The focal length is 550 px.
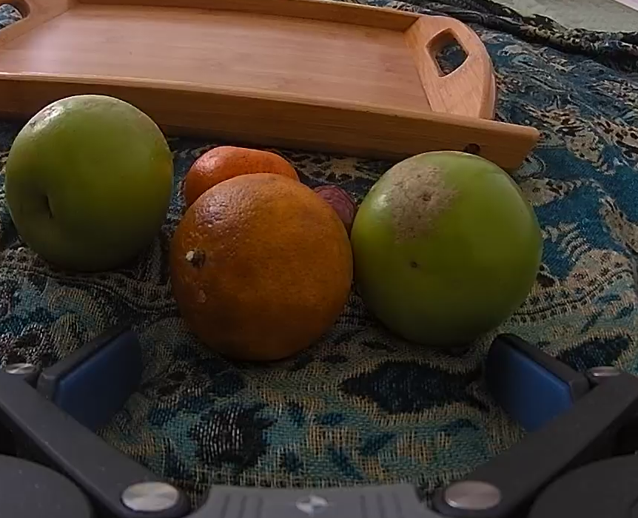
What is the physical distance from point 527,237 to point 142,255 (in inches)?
4.61

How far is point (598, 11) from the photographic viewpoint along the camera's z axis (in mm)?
875

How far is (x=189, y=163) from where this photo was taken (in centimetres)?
23.6

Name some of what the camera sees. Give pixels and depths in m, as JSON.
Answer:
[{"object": "empty wooden tray", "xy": [203, 52], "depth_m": 0.336}]

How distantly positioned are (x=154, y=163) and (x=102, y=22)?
0.299m

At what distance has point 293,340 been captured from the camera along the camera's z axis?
0.454 ft

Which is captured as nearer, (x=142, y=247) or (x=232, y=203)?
(x=232, y=203)

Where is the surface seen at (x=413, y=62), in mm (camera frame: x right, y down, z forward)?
(67, -137, 367)

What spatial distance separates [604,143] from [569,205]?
75 millimetres

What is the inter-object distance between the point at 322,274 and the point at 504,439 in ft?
0.205

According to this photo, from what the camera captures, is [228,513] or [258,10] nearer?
[228,513]

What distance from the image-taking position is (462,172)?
143 millimetres

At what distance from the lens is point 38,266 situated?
6.37 inches

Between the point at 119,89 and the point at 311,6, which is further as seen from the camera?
the point at 311,6

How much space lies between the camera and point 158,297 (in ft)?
0.531

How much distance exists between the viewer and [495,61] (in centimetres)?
42.8

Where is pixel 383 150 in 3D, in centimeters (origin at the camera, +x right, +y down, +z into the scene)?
(3.0, -4.9, 24.8)

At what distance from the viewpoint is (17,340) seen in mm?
138
